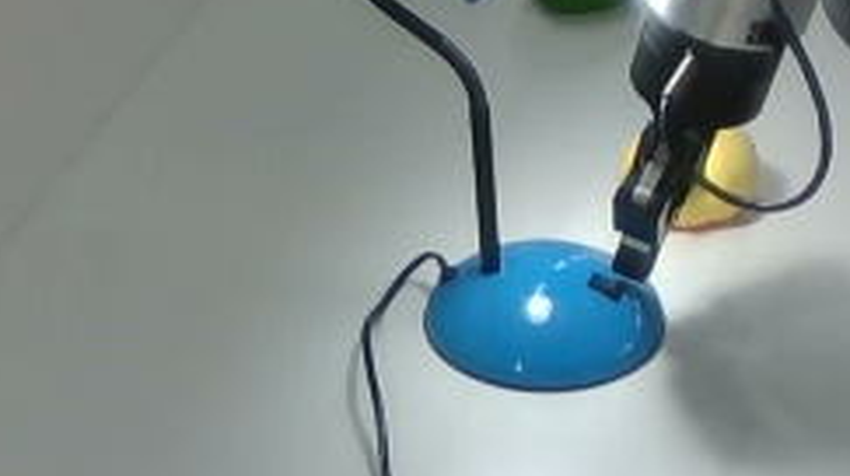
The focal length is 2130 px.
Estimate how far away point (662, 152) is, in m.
1.123
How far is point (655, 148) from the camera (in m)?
1.124
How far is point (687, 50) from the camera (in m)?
1.086
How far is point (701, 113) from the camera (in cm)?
110.3
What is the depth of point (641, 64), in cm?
111.3
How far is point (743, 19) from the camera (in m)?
1.056
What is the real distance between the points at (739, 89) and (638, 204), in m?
0.079
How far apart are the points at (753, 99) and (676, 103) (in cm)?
4.1
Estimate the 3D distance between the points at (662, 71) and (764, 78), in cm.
5.2
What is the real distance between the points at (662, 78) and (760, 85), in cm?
5.1
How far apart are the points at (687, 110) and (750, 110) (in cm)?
3.5
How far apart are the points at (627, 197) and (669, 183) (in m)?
0.035
